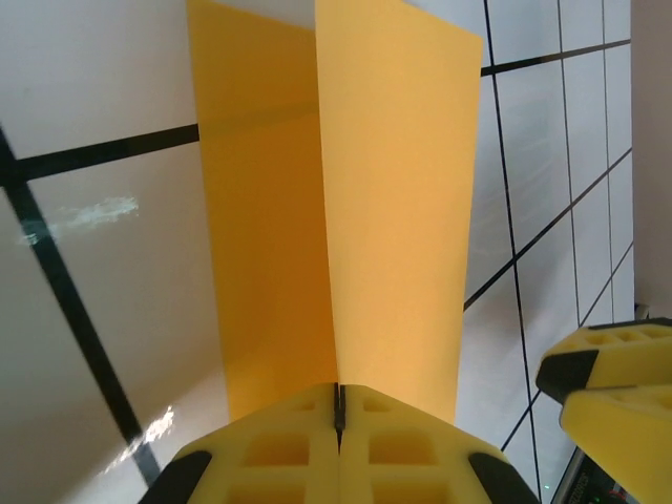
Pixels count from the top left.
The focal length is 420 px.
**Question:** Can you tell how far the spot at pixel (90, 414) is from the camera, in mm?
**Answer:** 87 millimetres

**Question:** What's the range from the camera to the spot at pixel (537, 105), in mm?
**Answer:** 241 millimetres

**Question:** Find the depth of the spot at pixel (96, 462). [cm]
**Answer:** 8.8 centimetres

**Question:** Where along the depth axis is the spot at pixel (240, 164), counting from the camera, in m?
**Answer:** 0.108 metres

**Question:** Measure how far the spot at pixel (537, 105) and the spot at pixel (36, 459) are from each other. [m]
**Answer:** 0.271 metres

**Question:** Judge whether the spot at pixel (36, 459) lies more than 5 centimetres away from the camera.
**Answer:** Yes

